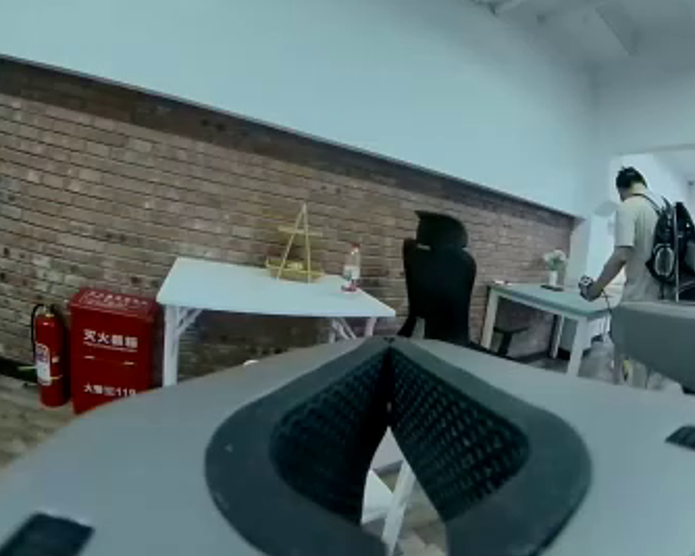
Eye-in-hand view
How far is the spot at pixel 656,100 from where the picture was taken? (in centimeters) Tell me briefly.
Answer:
That's 173cm.
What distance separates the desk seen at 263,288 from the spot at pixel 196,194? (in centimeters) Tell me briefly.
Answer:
I get 57cm.
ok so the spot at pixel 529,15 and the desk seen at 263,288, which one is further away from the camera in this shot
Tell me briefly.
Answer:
The spot at pixel 529,15 is the farther one.
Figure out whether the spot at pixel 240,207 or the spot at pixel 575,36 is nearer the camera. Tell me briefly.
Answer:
the spot at pixel 240,207
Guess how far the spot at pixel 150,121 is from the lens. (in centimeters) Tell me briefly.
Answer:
Close to 117cm.
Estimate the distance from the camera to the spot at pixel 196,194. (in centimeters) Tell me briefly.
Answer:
134cm, roughly.
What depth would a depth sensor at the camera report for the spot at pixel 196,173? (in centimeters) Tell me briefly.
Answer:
Looks like 132cm.
